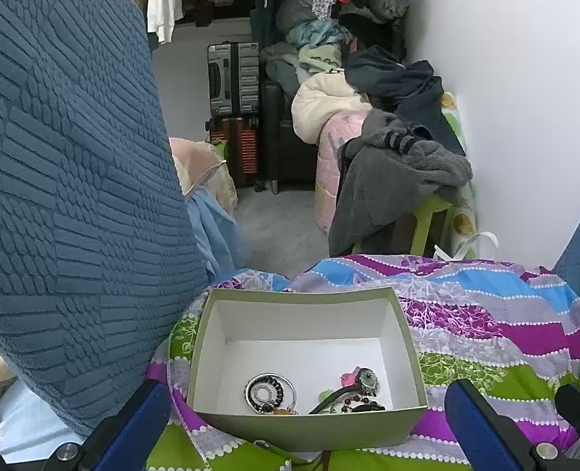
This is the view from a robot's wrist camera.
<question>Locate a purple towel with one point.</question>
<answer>I can't tell, because I don't see any purple towel.</answer>
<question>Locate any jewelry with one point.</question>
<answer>(x=327, y=404)</answer>
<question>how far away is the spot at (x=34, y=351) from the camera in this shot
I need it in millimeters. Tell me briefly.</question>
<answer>Its depth is about 148 millimetres.</answer>
